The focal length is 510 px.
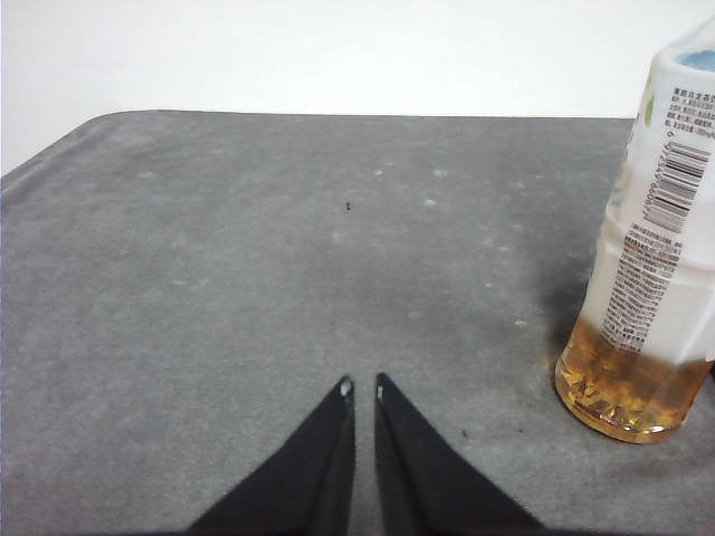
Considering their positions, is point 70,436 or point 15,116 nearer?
point 70,436

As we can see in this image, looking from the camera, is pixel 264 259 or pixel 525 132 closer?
pixel 264 259

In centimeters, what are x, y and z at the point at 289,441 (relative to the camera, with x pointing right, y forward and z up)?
(-1.3, 9.0, -3.1)

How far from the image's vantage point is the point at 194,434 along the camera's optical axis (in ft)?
0.838

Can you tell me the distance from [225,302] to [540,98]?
1.789ft

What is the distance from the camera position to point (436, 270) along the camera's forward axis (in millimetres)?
383

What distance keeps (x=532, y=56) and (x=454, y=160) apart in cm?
21.6

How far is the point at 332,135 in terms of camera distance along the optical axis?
2.078ft

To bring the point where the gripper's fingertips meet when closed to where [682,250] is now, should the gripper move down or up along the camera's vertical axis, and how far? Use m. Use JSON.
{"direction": "up", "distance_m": 0.036}

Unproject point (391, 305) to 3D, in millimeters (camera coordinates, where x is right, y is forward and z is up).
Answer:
(17, 346, -25)

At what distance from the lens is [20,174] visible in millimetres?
522

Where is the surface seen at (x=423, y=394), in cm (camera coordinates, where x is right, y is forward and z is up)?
(3.2, 27.9, -6.9)

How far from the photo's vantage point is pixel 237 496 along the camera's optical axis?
0.074 metres

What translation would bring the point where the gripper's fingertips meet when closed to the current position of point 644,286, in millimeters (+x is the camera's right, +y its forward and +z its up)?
(113, 85, 22)

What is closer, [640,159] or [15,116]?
[640,159]

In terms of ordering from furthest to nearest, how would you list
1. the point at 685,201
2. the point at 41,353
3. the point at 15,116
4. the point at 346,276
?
the point at 15,116 → the point at 346,276 → the point at 41,353 → the point at 685,201

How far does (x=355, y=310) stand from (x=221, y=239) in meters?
0.145

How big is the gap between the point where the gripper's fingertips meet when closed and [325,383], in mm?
168

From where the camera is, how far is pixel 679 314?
20.3cm

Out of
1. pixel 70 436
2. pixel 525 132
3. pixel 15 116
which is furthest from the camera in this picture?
pixel 15 116

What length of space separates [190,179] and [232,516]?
1.608 feet

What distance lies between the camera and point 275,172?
1.755ft

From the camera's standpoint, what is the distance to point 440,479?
0.077 metres

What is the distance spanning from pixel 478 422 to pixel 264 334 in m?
0.140

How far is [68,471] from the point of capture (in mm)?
237

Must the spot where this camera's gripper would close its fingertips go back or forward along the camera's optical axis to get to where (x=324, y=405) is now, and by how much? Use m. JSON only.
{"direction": "back", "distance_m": 0.019}

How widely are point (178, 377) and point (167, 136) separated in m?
0.425
